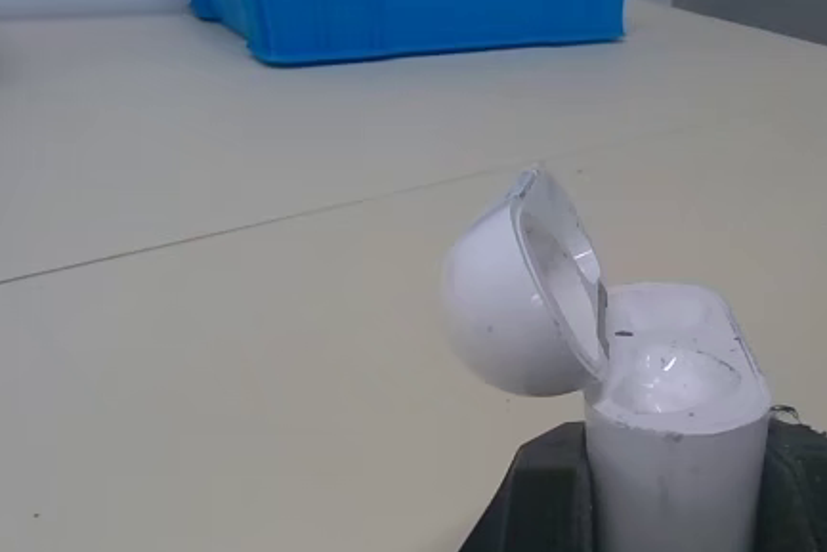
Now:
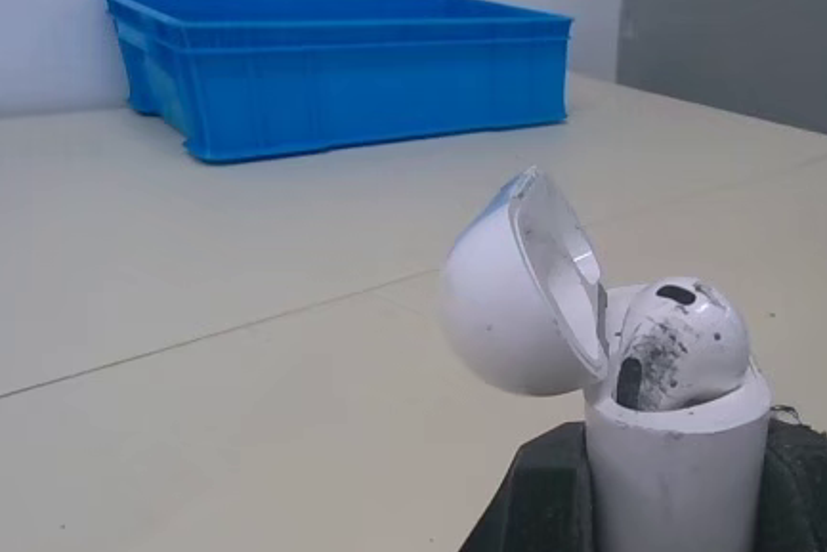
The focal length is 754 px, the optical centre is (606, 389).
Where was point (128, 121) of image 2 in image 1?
[190, 26]
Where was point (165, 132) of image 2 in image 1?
[226, 37]
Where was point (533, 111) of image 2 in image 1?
[591, 27]
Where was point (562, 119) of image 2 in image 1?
[619, 37]
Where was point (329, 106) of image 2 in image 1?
[389, 12]
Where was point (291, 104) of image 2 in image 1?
[352, 8]
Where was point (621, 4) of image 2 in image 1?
out of view
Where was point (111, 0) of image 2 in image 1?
out of view
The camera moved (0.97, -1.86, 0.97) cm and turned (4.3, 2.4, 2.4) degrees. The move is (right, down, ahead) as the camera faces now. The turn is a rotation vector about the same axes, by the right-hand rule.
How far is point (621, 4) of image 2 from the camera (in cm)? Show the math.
In image 1: out of view, so can't triangulate
Estimated depth ≈ 91.7 cm
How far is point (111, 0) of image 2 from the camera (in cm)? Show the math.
In image 1: out of view, so can't triangulate
Estimated depth ≈ 50.5 cm
